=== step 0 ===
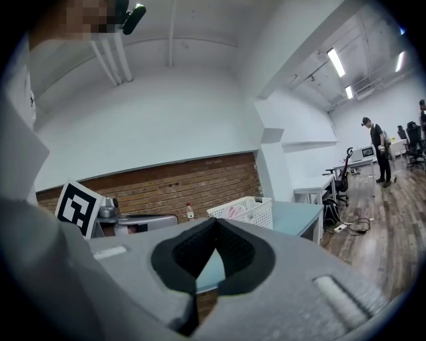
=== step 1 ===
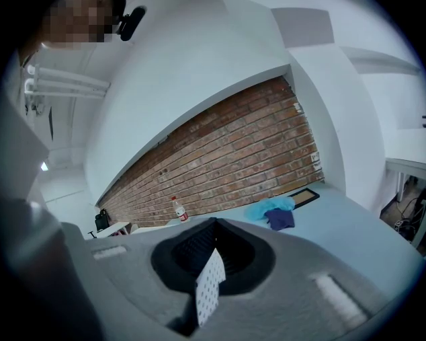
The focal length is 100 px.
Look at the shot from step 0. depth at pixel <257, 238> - 6.4 centimeters
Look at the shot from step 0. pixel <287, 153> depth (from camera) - 162.9 centimeters
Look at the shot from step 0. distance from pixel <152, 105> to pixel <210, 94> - 79.5 centimeters
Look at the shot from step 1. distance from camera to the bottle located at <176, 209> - 70.1 centimeters
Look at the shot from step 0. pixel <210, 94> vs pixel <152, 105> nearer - pixel <152, 105>
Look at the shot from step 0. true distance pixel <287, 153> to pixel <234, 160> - 116.2 centimeters
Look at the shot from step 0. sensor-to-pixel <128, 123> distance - 90.8 centimeters
